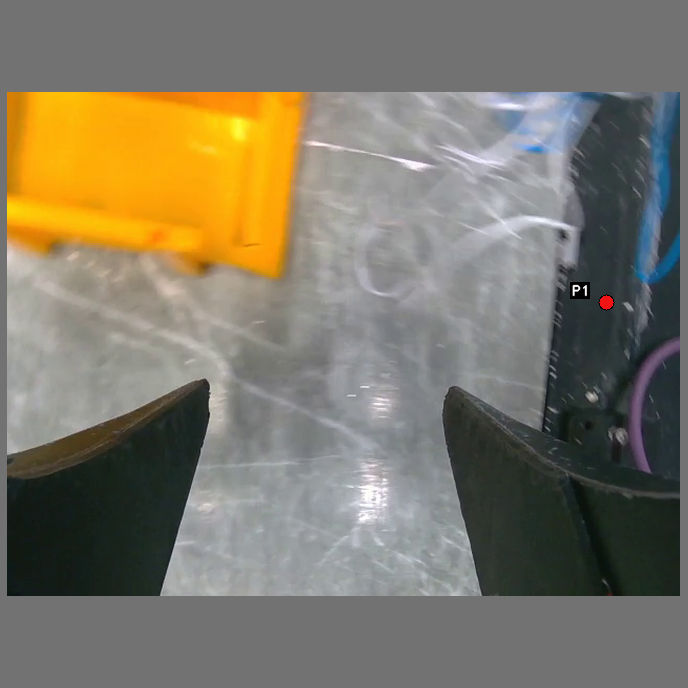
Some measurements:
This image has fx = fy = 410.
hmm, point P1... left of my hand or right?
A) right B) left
A)
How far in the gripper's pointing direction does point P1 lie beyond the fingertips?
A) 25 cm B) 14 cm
B)
